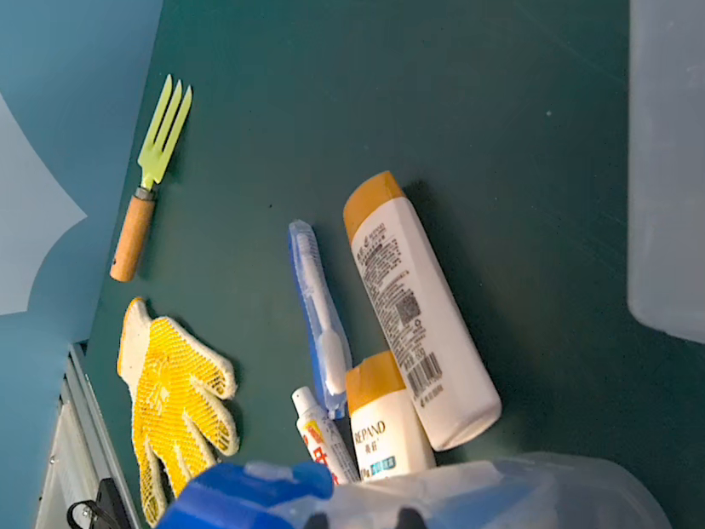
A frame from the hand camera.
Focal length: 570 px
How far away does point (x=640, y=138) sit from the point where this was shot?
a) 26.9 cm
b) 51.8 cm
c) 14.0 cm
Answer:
c)
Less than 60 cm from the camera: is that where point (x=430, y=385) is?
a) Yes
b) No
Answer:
a)
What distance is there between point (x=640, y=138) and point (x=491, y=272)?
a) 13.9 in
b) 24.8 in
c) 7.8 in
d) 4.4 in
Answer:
d)
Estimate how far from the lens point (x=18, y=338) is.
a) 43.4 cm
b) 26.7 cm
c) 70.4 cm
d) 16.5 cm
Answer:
c)
